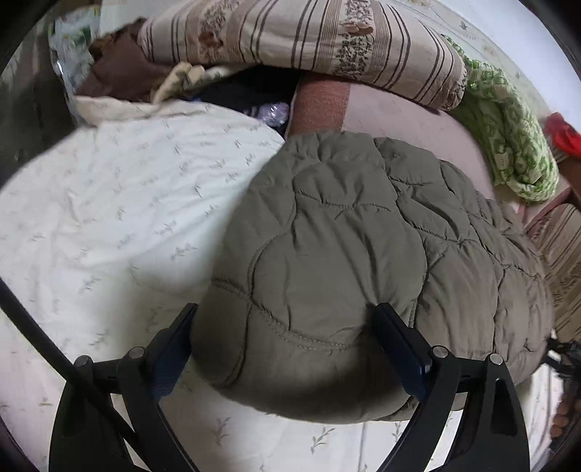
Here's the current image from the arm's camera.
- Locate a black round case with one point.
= Not visible
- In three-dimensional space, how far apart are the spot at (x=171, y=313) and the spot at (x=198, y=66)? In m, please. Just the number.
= 0.496
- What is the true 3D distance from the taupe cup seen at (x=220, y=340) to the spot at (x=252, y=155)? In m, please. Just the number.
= Not in frame
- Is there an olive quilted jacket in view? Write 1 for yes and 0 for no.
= 1
